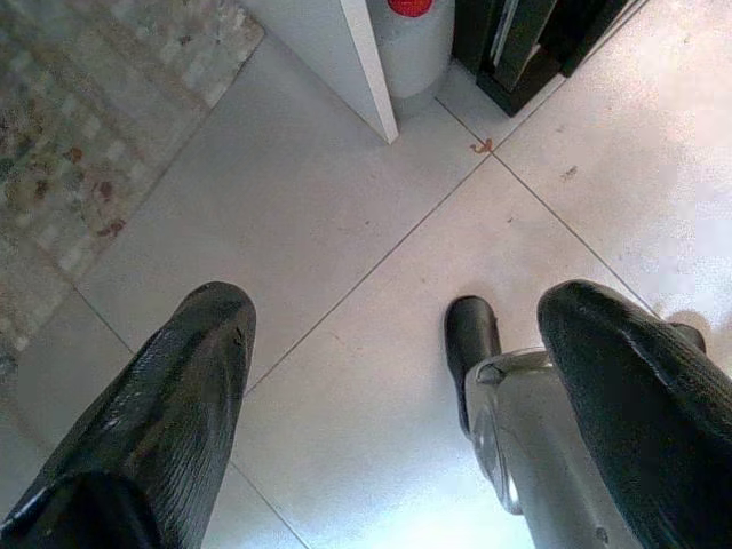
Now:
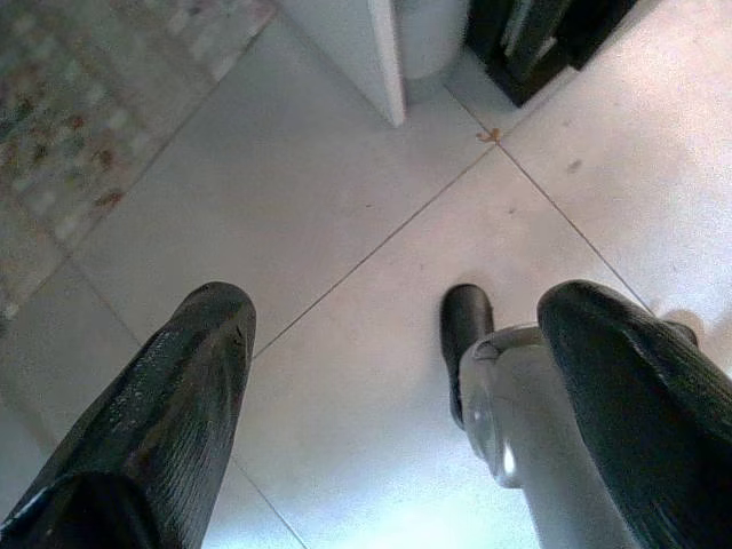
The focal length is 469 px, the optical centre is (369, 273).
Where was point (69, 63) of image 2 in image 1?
[66, 97]
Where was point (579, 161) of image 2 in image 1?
[574, 167]
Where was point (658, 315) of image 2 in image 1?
[662, 317]
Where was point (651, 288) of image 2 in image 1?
[654, 290]
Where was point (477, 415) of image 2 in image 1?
[481, 440]
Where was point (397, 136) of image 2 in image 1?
[391, 152]
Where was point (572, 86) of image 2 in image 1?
[563, 92]
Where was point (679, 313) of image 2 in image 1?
[684, 315]
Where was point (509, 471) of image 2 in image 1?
[513, 499]
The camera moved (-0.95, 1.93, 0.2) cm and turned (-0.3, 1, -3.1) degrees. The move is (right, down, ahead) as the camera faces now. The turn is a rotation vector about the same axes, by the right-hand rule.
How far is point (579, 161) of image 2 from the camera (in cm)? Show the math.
Same point in image 1: (574, 167)
Lens distortion: small
Without the rotation = (574, 167) rotated by (0.3, -1, 3.1) degrees = (570, 176)
Disparity in y = 176 − 161 = 15 px
Pixels from centre = 176 − 273 = -97 px
Depth = (focal length × move down − pixels from centre × move ahead) ÷ disparity = (469 × 1.93 − (-97) × 0.2) ÷ 15 = (905.17 − (-19.4)) ÷ 15 = 924.57 ÷ 15 = 61.6 cm
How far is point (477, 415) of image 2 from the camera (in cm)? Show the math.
Same point in image 1: (481, 440)
Lens distortion: small
Without the rotation = (481, 440) rotated by (0.3, -1, 3.1) degrees = (463, 442)
Disparity in y = 442 − 415 = 27 px
Pixels from centre = 442 − 273 = 169 px
Depth = (focal length × move down − pixels from centre × move ahead) ÷ disparity = (469 × 1.93 − 169 × 0.2) ÷ 27 = (905.17 − 33.8) ÷ 27 = 871.37 ÷ 27 = 32.3 cm
